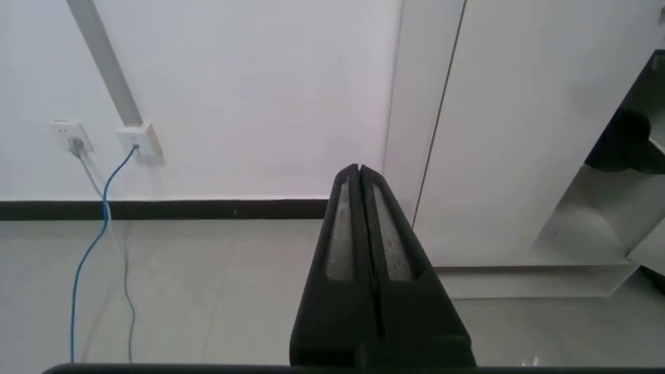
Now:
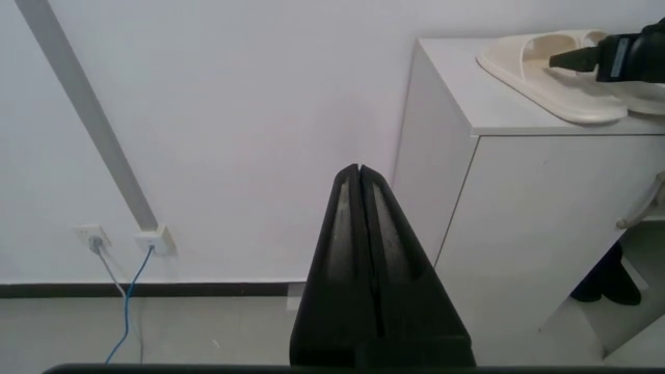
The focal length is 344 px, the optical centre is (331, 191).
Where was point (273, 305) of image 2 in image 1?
[269, 230]
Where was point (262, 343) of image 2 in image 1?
[256, 261]
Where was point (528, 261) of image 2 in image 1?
[552, 69]
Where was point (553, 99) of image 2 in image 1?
out of view
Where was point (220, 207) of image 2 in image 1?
[209, 95]
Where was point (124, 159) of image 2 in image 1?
[102, 26]
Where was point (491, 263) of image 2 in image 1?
[510, 71]
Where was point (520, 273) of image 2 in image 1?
[542, 94]
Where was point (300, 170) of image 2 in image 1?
[295, 43]
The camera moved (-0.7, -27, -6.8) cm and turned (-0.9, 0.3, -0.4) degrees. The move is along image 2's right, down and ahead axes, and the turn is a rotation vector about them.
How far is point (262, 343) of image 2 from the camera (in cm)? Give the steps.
In image 1: (256, 261)
Lens distortion: small
With the camera's turn undone = (256, 261) rotated by (0.9, -0.3, 0.4) degrees = (254, 255)
Shift in y = 255 - 343 = -88 px
Pixels from centre = 255 - 191 = 64 px
Depth = (focal length * move down - pixels from centre * move ahead) / shift = (344 * (-27) - 64 * (-6.8)) / (-88) = (-9288 - (-435.2)) / (-88) = -8852.8 / (-88) = 100.6 cm
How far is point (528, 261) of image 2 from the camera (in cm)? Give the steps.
In image 1: (552, 69)
Lens distortion: small
With the camera's turn undone = (552, 69) rotated by (0.9, -0.3, 0.4) degrees = (552, 65)
Shift in y = 65 - 261 = -196 px
Pixels from centre = 65 - 191 = -126 px
Depth = (focal length * move down - pixels from centre * move ahead) / shift = (344 * (-27) - (-126) * (-6.8)) / (-196) = (-9288 - 856.8) / (-196) = -10144.8 / (-196) = 51.8 cm
